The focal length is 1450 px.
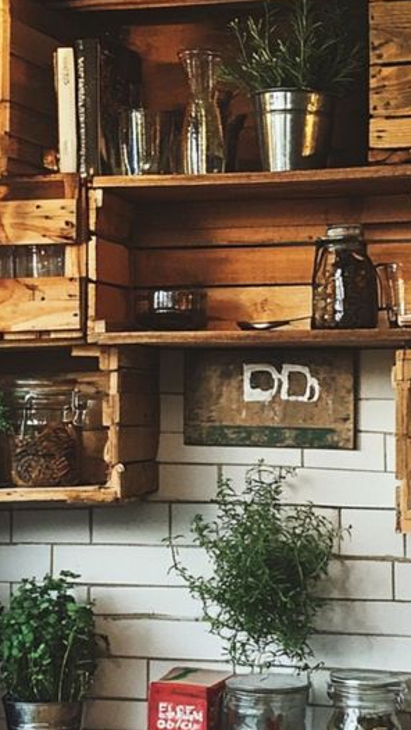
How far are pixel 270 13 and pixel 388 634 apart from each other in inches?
52.1

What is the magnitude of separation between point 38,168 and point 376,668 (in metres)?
1.25

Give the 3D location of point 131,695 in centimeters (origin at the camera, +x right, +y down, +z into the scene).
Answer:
(-16, 71, 316)

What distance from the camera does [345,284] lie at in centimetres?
276

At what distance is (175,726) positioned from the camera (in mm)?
2937

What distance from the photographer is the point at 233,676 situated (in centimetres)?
303

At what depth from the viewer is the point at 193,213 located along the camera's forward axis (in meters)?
3.11

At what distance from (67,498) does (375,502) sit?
0.65 metres

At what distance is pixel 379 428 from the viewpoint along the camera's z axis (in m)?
3.04

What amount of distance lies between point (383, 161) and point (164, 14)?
2.23 ft

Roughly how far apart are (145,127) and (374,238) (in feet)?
1.72

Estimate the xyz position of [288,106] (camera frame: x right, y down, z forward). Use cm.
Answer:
(16, -50, 277)

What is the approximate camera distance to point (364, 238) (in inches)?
118

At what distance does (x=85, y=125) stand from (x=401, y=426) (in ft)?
2.88

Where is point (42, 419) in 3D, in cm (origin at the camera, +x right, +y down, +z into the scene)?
(-34, 11, 301)

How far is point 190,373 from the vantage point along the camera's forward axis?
3138 mm

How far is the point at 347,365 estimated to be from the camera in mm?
3038

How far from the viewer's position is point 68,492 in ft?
9.46
